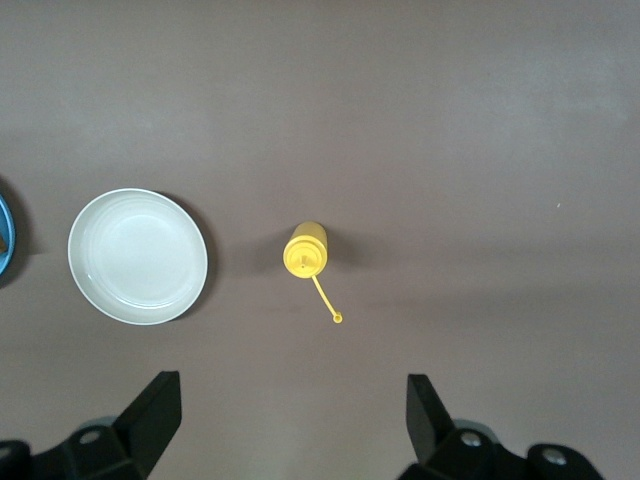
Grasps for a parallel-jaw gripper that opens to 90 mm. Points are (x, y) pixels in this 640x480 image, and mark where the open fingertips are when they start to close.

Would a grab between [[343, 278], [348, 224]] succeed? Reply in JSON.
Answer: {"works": false, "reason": "misses"}

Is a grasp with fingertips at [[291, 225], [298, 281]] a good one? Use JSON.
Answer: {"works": true}

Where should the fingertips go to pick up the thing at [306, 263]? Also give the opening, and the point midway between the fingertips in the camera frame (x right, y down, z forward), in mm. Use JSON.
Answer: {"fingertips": [[277, 243], [335, 259]], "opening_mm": 67, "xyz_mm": [-18, 12, 437]}

